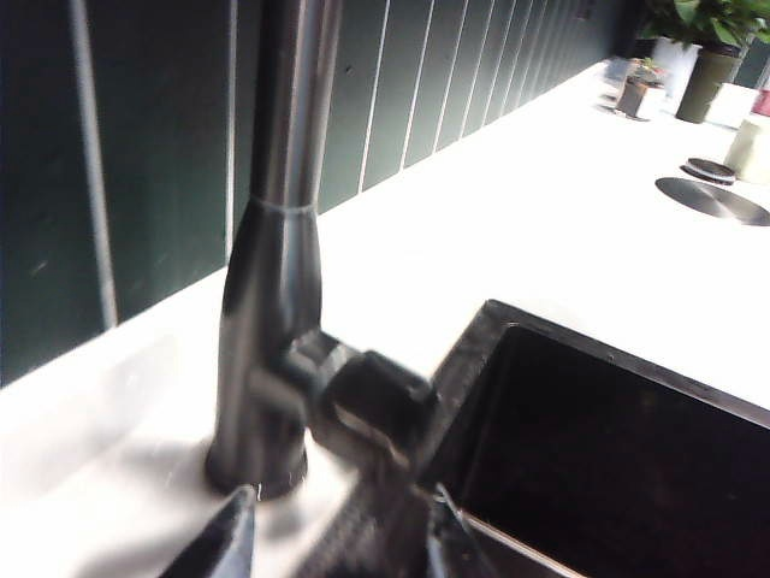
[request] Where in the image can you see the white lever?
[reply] I can't tell, because I don't see any white lever.
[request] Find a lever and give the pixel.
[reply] (x=367, y=397)
